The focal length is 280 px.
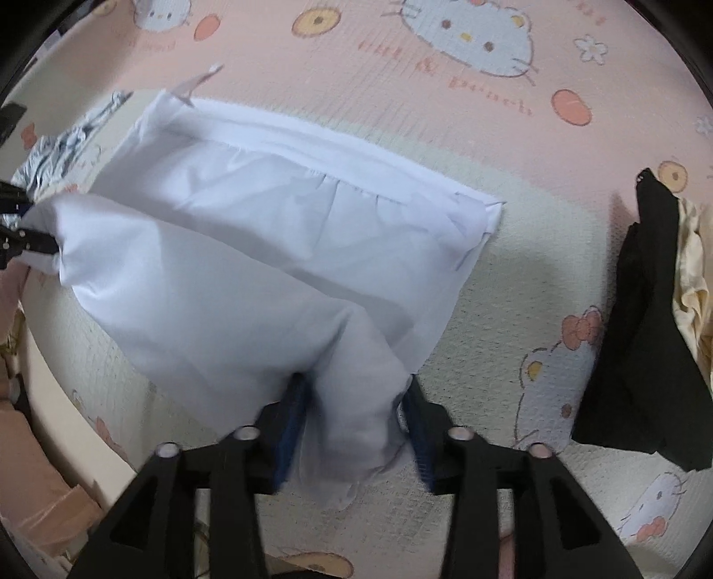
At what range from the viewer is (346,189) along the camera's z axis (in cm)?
15.7

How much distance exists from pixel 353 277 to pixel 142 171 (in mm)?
191

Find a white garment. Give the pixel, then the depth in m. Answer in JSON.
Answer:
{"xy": [276, 232], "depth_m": 0.149}

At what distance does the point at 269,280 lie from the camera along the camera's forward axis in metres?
0.113

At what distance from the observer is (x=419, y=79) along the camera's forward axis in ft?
0.627

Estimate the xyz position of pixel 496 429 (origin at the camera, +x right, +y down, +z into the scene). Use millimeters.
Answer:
(85, 78, 137)

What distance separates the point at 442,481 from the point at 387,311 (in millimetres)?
94

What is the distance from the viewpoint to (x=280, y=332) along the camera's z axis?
0.107 m

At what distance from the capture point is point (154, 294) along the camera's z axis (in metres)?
0.107

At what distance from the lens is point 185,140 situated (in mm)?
162

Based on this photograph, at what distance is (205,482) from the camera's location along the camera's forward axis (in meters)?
0.058

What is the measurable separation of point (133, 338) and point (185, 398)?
44 millimetres

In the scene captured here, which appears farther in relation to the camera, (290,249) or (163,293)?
(290,249)

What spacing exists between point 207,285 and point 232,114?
0.498ft

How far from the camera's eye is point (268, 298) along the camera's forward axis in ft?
0.359

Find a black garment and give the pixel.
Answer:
(641, 338)

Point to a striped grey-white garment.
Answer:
(57,151)

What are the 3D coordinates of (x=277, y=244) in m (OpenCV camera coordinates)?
(-0.044, -0.031, 0.147)

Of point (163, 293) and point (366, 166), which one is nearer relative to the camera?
point (163, 293)

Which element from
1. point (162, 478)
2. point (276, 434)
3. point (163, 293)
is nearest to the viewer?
point (162, 478)
